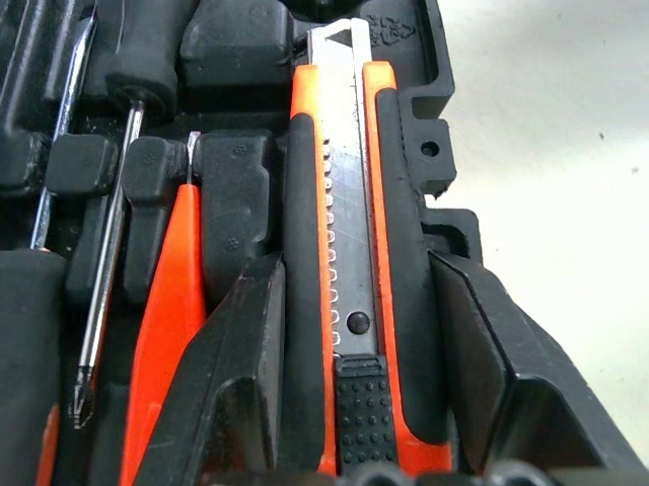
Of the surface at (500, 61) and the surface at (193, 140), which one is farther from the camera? the surface at (500, 61)
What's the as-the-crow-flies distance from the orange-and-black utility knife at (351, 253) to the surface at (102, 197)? 0.067 m
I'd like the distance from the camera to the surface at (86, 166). 0.102 m
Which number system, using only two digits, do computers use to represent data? The binary system.
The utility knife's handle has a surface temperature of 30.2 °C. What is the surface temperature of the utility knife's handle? The surface temperature of the utility knife's handle is 30.2 °C.
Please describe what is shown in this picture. The picture shows an orange-and-black utility knife between two dark gripper fingers, above a black moulded tool tray that holds screwdrivers and an orange tool, with a pale surface to the right.
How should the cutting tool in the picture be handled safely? It should be held by its handle, with the blade fully retracted when it is not in use.
